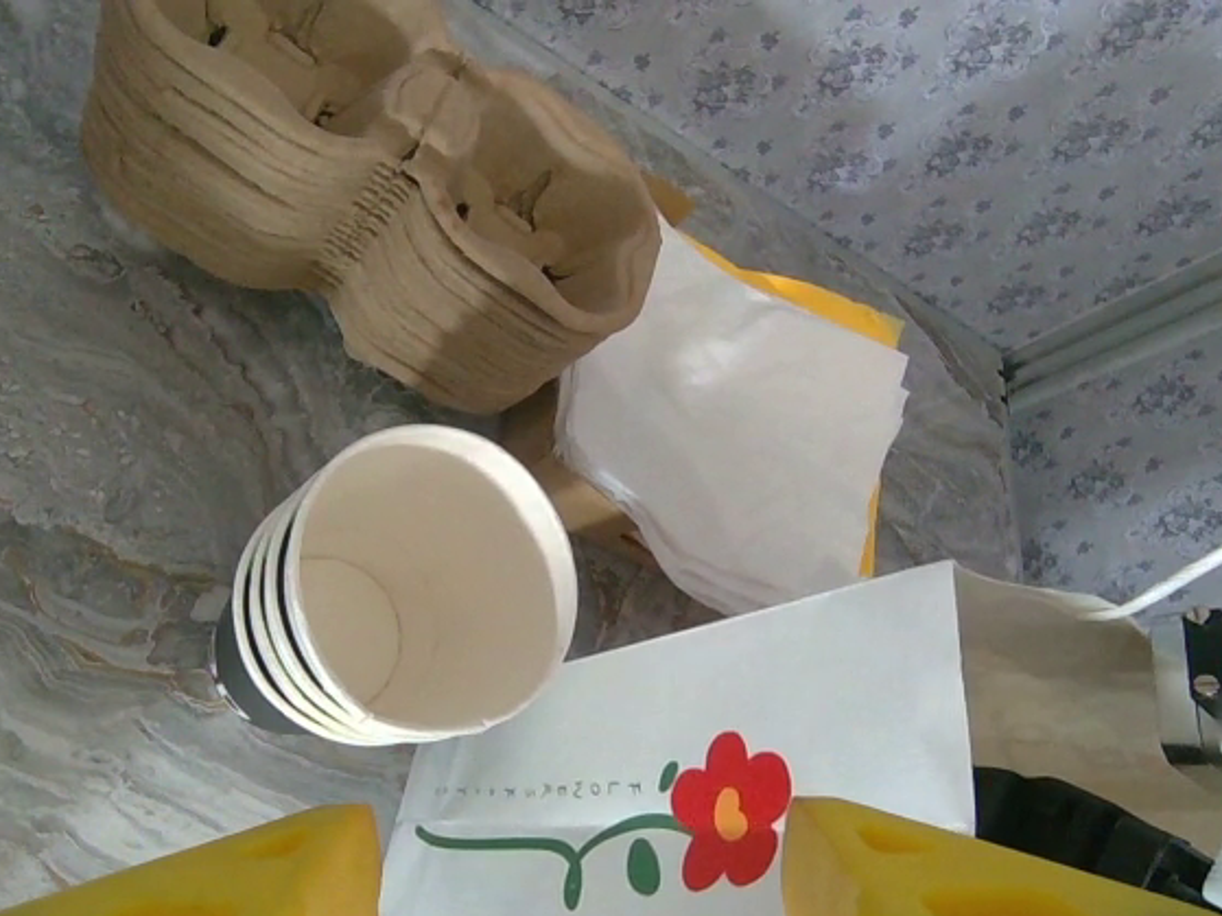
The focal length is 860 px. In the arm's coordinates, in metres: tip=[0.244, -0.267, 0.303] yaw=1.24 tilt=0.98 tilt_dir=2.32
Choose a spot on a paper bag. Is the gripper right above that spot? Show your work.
Paper bag: pixel (796, 700)
Where the gripper would land: (132, 853)
Error right in the image ≈ 0.108 m
Error up in the image ≈ 0.036 m
Image right, in the arm's axes = (cos(yaw), sin(yaw)) = (cos(1.24), sin(1.24)) = (0.325, 0.946)
Image up, in the arm's axes = (-sin(yaw), cos(yaw)) = (-0.946, 0.325)
Move = error right * image right + error up * image up = 0.108 * (0.325, 0.946) + 0.036 * (-0.946, 0.325) = (0.001, 0.114) m
Target = tip + move = (0.244, -0.267) + (0.001, 0.114) = (0.245, -0.153) m
Distance to move = sqrt(0.001^2 + 0.114^2) = 0.114 m
Lined up (within 0.02 m)? 0.114 >= 0.02, so no
